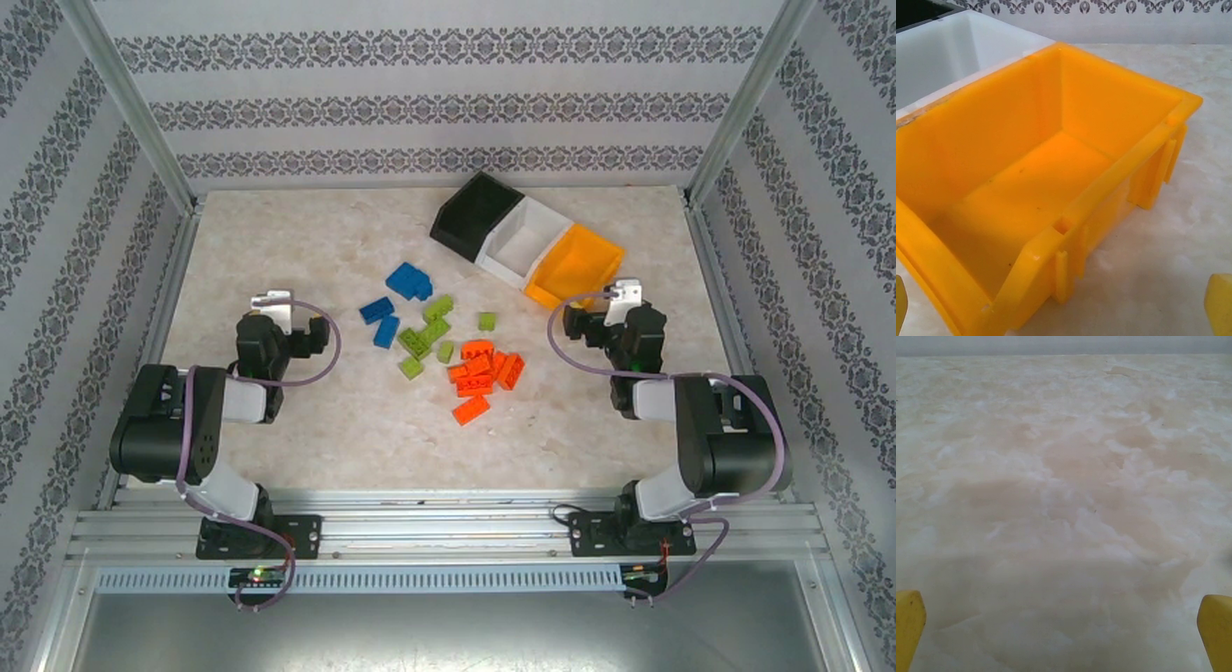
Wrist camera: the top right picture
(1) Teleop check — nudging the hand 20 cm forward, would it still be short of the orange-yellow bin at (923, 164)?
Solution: no
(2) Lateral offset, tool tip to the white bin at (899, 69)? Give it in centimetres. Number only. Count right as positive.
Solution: -13
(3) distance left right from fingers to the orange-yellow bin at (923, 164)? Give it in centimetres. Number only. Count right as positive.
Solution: -8
